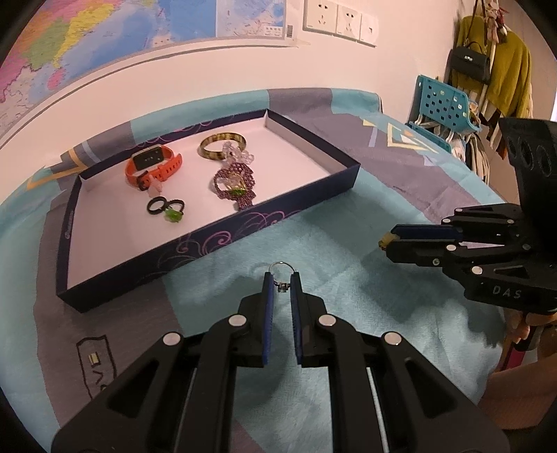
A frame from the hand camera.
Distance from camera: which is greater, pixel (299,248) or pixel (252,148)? Farther: pixel (252,148)
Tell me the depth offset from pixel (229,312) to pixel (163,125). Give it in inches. Close to 6.0 inches.
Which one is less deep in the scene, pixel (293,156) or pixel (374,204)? Pixel (374,204), it seems.
